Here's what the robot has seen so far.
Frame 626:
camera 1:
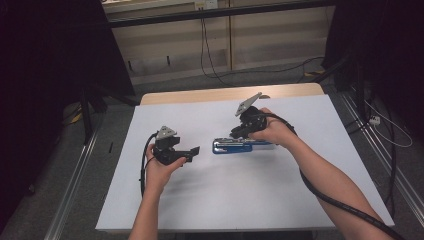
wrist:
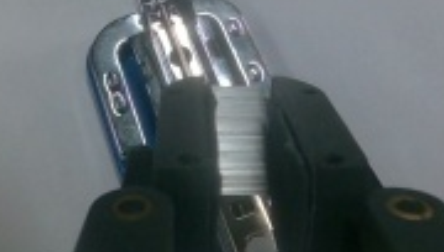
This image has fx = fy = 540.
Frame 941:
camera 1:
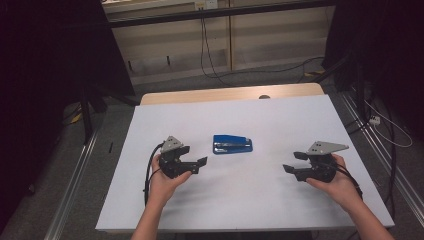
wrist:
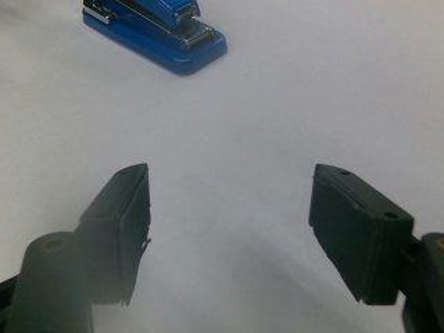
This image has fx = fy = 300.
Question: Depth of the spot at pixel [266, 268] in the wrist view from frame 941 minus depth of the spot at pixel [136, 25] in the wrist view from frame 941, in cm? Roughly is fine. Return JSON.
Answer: {"answer_cm": -10}

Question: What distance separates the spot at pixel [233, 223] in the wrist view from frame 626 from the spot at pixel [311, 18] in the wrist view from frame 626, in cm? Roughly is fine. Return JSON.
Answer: {"answer_cm": 9}

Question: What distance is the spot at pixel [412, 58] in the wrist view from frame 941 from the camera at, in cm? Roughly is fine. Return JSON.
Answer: {"answer_cm": 22}

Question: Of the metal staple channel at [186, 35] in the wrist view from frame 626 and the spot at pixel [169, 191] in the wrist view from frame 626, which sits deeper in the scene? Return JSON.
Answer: {"answer": "metal staple channel at [186, 35] in the wrist view from frame 626"}

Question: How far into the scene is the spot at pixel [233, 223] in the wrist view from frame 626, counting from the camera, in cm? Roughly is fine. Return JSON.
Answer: {"answer_cm": 14}

